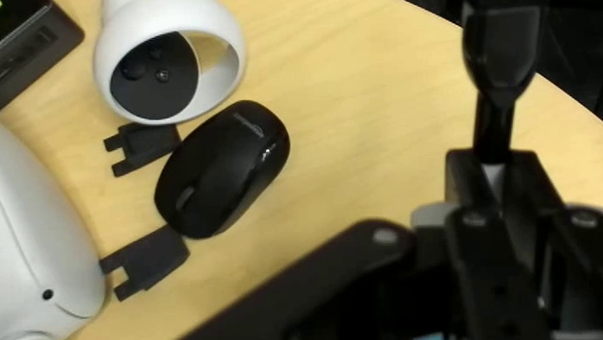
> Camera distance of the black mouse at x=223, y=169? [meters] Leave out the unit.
0.396
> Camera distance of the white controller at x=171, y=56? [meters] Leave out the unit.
0.430
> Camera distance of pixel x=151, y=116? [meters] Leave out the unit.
0.424
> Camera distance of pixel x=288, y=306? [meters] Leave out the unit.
0.102
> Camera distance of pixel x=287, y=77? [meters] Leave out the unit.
0.441
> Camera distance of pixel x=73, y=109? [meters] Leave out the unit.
0.460
